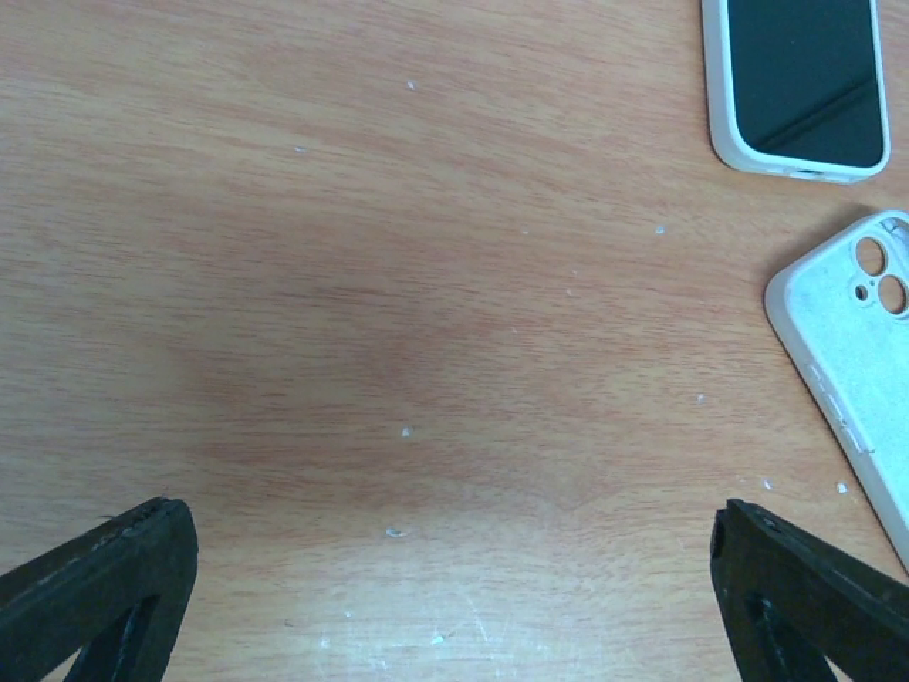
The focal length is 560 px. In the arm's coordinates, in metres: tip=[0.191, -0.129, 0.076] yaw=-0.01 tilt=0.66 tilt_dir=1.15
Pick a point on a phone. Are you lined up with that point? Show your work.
Phone: at (797, 103)
Spot straight below the gripper: (383, 486)
Gap right in the image ≈ 0.150 m
Gap up in the image ≈ 0.139 m
Image right, in the arm's axes = (cos(yaw), sin(yaw)) = (cos(-0.01), sin(-0.01)) = (1.000, -0.010)
Image up, in the arm's axes = (-sin(yaw), cos(yaw)) = (0.010, 1.000)
Move = gap right · image right + gap up · image up = 0.150 · (1.000, -0.010) + 0.139 · (0.010, 1.000) = (0.151, 0.138) m
Target = tip + move = (0.191, -0.129) + (0.151, 0.138) = (0.342, 0.009) m
Length of the move = √(0.151² + 0.138²) = 0.205 m
Lined up (within 0.02 m)? 0.205 ≥ 0.02, so no
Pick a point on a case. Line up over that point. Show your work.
Case: at (733, 149)
Spot straight below the gripper: (383, 486)
Gap right in the image ≈ 0.122 m
Gap up in the image ≈ 0.117 m
Image right, in the arm's axes = (cos(yaw), sin(yaw)) = (cos(-0.01), sin(-0.01)) = (1.000, -0.010)
Image up, in the arm's axes = (-sin(yaw), cos(yaw)) = (0.010, 1.000)
Move = gap right · image right + gap up · image up = 0.122 · (1.000, -0.010) + 0.117 · (0.010, 1.000) = (0.123, 0.116) m
Target = tip + move = (0.191, -0.129) + (0.123, 0.116) = (0.314, -0.013) m
Length of the move = √(0.123² + 0.116²) = 0.169 m
Lined up before the move (within 0.02 m)? 0.169 ≥ 0.02, so no
